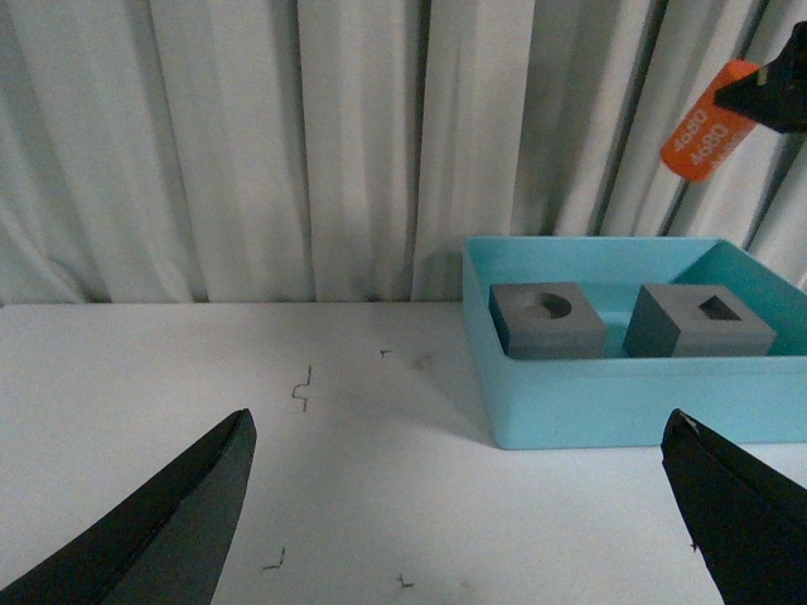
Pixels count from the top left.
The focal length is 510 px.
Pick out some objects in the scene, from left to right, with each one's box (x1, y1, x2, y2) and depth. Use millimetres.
gray block: [489, 282, 608, 359]; 456 mm
gray block: [624, 284, 775, 357]; 467 mm

